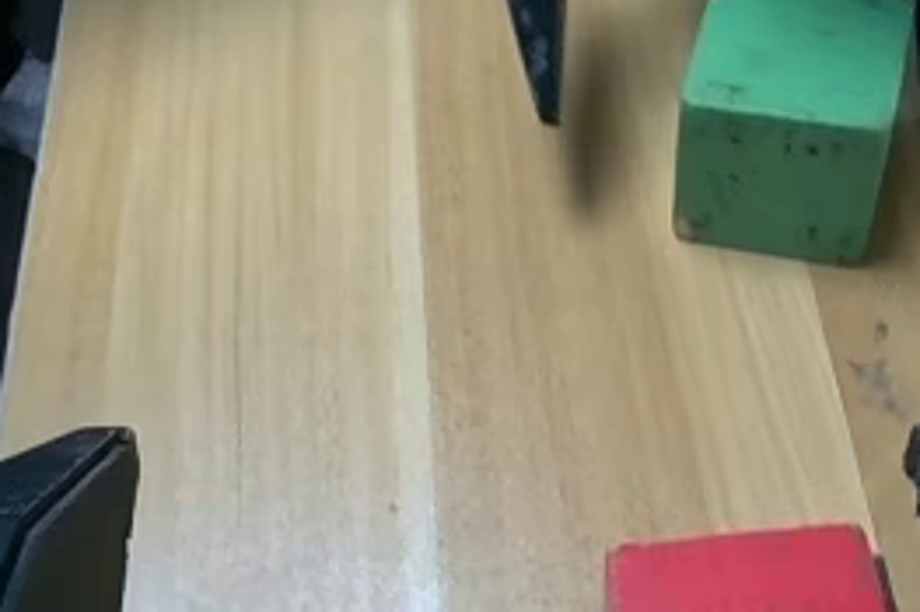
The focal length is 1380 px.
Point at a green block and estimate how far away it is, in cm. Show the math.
Pixel: (799, 57)
Edge pixels: (683, 99), (890, 130)
Size in pixels = sqrt((890 - 683)^2 + (130 - 99)^2) = 209 px
Actual size ≈ 3.8 cm
Depth = focal length * actual size / size in pixels = 1380 * 3.8 / 209 = 25.1 cm
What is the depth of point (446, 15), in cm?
34.1
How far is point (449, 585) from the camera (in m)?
0.251
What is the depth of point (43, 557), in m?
0.098
